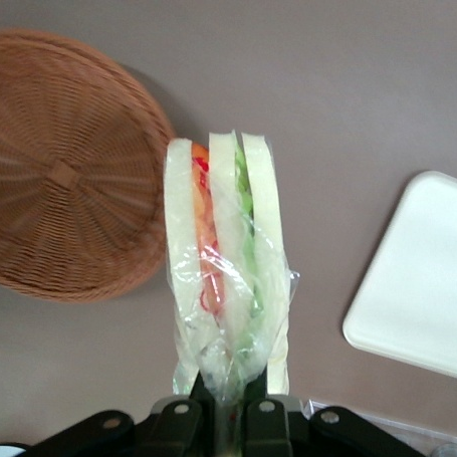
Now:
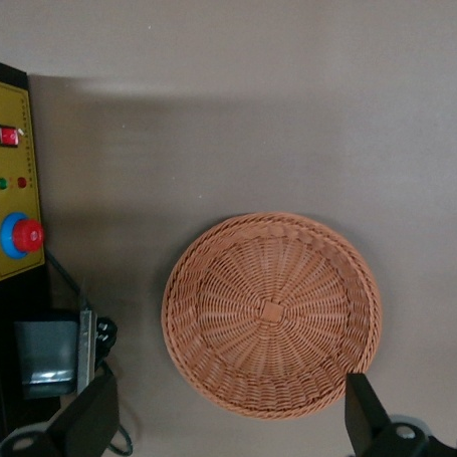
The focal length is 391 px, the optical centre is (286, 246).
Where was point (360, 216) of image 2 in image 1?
[197, 94]
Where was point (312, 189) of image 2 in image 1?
[147, 39]
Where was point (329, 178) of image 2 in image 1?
[171, 33]
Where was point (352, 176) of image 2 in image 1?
[198, 40]
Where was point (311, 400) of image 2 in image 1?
[85, 287]
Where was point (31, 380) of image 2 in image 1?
out of view
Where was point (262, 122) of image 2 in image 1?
out of view
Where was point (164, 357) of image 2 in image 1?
out of view
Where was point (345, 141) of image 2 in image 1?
out of view
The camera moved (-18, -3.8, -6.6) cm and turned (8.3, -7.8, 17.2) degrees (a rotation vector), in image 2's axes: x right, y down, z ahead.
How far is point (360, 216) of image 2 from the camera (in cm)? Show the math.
Match in image 1: (197, 94)
Lens distortion: small
Corrected for the turn = (197, 94) rotated by (-8.3, 7.8, -17.2) degrees = (223, 181)
Shift in x = 223 - 360 = -137 px
Pixels from centre = 223 - 286 = -63 px
Depth = (focal length * move right - pixels from centre * move ahead) / shift = (391 * (-18) - (-63) * (-6.6)) / (-137) = (-7038 - 415.8) / (-137) = -7453.8 / (-137) = 54.4 cm
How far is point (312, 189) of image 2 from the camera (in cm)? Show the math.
Match in image 1: (147, 39)
Lens distortion: small
Corrected for the turn = (147, 39) rotated by (-8.3, 7.8, -17.2) degrees = (169, 150)
Shift in x = 169 - 312 = -143 px
Pixels from centre = 169 - 286 = -117 px
Depth = (focal length * move right - pixels from centre * move ahead) / shift = (391 * (-18) - (-117) * (-6.6)) / (-143) = (-7038 - 772.2) / (-143) = -7810.2 / (-143) = 54.6 cm
